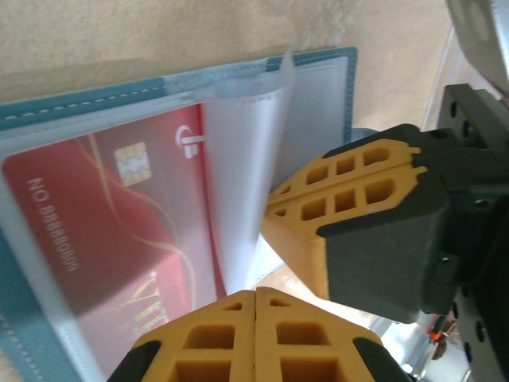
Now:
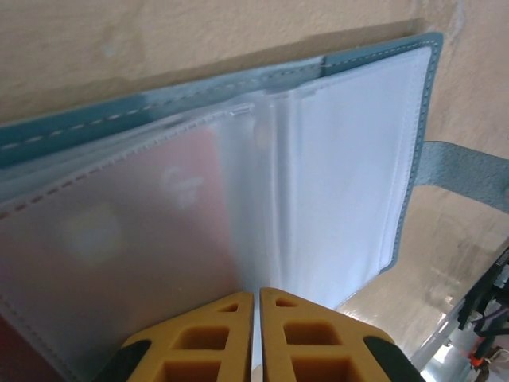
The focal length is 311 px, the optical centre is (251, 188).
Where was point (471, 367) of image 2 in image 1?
[430, 341]
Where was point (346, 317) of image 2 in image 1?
on the gripper
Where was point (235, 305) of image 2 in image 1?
on the gripper
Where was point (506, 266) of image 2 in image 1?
hidden
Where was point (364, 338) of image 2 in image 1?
on the gripper
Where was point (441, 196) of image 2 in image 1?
hidden
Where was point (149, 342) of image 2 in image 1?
on the gripper
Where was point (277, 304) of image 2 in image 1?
on the gripper
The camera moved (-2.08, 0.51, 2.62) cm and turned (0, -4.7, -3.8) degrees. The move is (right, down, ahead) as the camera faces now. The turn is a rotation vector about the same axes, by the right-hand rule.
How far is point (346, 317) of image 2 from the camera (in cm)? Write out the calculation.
Same point in image 1: it moves with the camera, so can't triangulate
Depth ≈ 7.2 cm
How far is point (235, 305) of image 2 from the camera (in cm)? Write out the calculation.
Same point in image 1: it moves with the camera, so can't triangulate
Depth ≈ 8.1 cm
